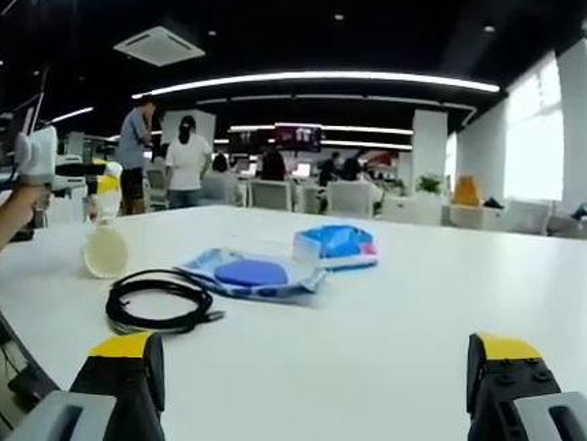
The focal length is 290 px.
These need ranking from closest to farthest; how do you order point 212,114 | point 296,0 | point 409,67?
point 296,0
point 409,67
point 212,114

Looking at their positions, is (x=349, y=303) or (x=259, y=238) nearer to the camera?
(x=349, y=303)

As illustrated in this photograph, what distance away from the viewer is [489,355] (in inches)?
3.05

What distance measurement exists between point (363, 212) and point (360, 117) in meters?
2.607

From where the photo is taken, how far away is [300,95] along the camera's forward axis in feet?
15.303

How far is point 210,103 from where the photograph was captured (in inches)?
199.33

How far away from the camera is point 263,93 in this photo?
15.483 feet

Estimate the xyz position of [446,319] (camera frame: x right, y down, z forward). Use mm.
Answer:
(189, 126, 308)

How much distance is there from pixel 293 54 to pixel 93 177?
12.788ft

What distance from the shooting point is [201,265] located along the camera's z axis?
448mm

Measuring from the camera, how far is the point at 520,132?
2633 millimetres

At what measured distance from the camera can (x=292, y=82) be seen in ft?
15.042

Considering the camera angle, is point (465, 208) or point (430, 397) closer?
point (430, 397)

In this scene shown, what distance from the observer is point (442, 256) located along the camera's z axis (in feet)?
2.073

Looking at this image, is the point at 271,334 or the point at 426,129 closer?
the point at 271,334

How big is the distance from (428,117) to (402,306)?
16.802ft

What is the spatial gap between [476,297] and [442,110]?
5222mm

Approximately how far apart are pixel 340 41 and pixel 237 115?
253.4 centimetres

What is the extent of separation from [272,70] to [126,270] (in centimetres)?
428.1

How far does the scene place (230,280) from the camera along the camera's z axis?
39.8 centimetres

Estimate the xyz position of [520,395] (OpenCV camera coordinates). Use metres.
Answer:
(0.065, 0.053, 0.053)

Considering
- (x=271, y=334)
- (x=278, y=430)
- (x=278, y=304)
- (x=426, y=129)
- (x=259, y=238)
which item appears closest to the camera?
(x=278, y=430)

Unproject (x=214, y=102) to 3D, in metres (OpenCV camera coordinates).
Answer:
(-1.514, -2.210, 4.973)
